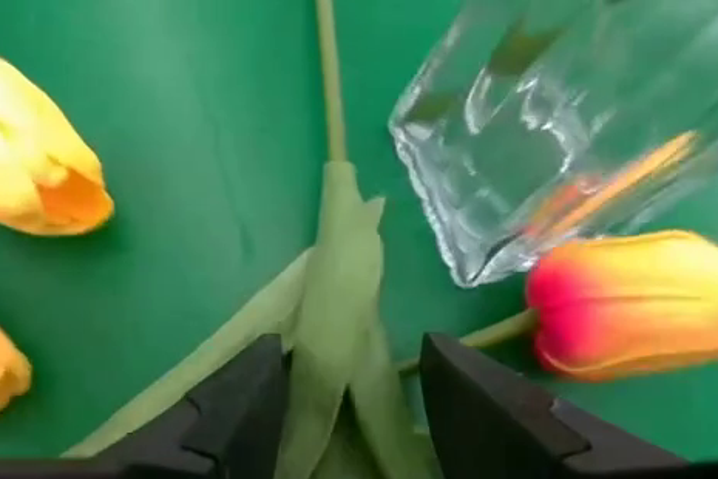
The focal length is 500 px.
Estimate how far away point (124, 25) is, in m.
0.138
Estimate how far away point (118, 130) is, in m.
0.128
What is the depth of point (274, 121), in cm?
13.3
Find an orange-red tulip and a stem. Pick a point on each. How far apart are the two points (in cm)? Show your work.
Orange-red tulip: pixel (650, 302), depth ≈ 9.5 cm
Stem: pixel (519, 323), depth ≈ 11.5 cm
Offset in the image plane ≈ 1.8 cm
Depth offset = 11.5 - 9.5 = 2.0 cm
Straight-line distance = sqrt(offset in the image plane^2 + depth offset^2) = sqrt(1.8^2 + 2.0^2) = 2.7 cm
